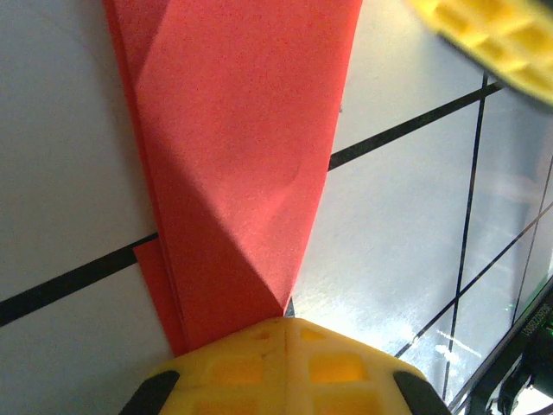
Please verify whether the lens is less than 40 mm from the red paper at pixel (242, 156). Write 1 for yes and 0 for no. 0
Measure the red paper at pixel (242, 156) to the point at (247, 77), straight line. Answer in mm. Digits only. 15
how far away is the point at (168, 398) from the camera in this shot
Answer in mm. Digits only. 57
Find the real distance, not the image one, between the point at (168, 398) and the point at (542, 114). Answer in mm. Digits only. 203
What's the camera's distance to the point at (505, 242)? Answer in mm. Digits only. 193
